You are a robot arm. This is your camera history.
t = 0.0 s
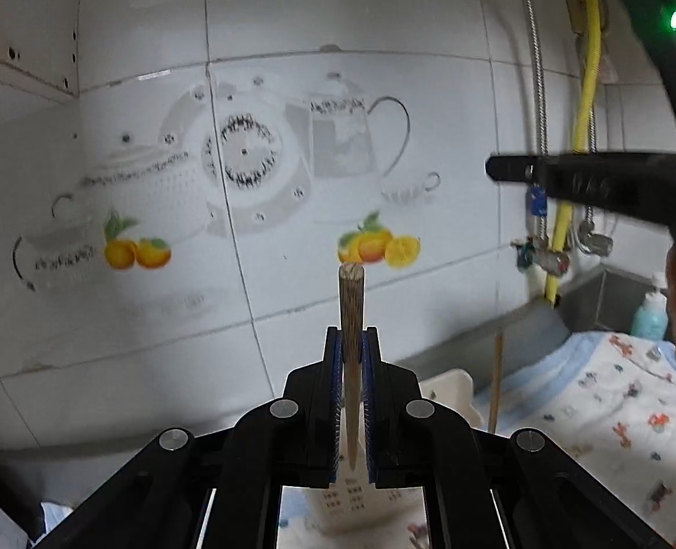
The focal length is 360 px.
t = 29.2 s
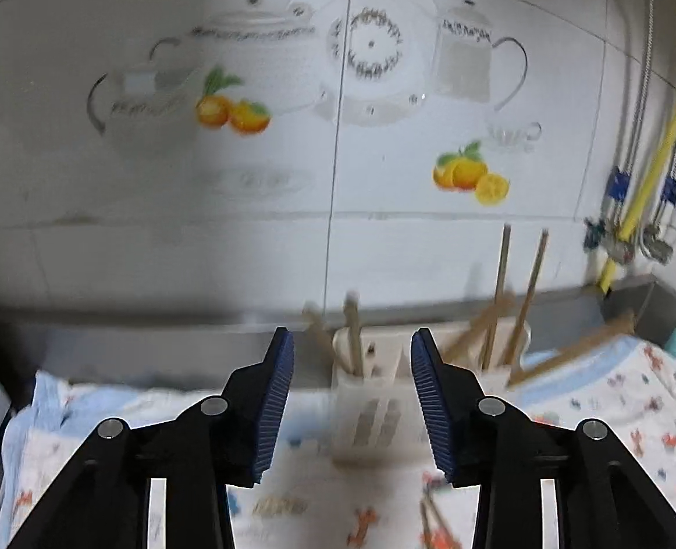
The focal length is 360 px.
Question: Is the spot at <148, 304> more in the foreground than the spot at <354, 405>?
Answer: No

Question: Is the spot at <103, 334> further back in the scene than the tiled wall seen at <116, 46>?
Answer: Yes

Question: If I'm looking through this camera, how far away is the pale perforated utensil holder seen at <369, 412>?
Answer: Approximately 28.9 cm

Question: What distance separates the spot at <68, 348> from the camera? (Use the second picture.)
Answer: Approximately 32.7 cm

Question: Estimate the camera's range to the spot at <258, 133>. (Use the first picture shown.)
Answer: Approximately 30.0 cm

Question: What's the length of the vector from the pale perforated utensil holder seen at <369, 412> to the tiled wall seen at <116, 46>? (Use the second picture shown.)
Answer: Approximately 38.7 cm

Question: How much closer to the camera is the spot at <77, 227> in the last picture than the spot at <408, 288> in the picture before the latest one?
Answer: 12.4 cm

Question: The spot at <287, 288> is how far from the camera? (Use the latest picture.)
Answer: Approximately 37.5 cm

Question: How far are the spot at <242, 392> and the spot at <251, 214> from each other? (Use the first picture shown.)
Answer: Approximately 19.9 cm

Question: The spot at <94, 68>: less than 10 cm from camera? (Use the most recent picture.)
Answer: No

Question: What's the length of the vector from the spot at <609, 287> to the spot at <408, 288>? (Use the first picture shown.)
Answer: Approximately 47.5 cm

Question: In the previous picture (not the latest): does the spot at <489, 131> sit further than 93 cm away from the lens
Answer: No

